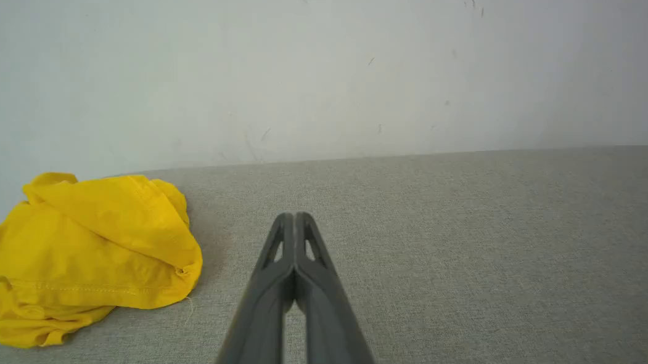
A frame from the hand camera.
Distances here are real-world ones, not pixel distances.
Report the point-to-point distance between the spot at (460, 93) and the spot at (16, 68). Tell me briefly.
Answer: 816 mm or so.
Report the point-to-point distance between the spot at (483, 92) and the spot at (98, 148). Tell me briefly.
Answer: 771 mm or so.
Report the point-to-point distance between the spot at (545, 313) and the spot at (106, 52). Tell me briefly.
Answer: 685 mm or so.
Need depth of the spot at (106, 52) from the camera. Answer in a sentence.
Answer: Its depth is about 491 mm.
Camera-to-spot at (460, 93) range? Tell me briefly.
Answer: Close to 592 mm.
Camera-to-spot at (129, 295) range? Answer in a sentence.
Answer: The spot at (129, 295) sits about 234 mm away.
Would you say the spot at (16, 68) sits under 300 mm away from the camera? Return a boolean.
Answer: false
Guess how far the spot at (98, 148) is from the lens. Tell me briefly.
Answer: 589 mm from the camera.
